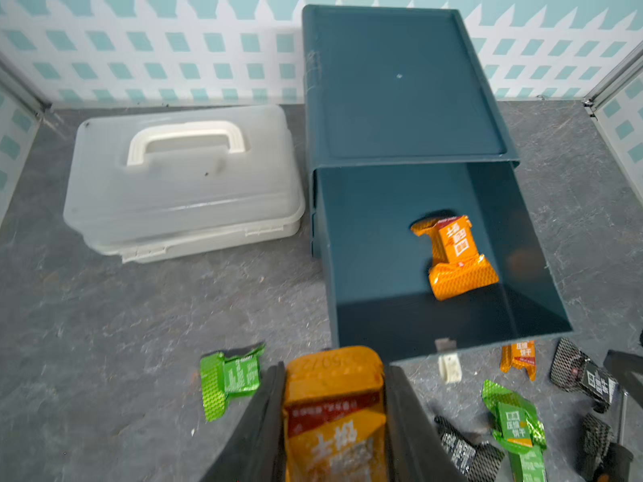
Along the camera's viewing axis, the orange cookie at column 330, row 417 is 74 mm out.
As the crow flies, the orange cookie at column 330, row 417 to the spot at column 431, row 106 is 266 mm.
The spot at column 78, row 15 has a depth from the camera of 418 mm.
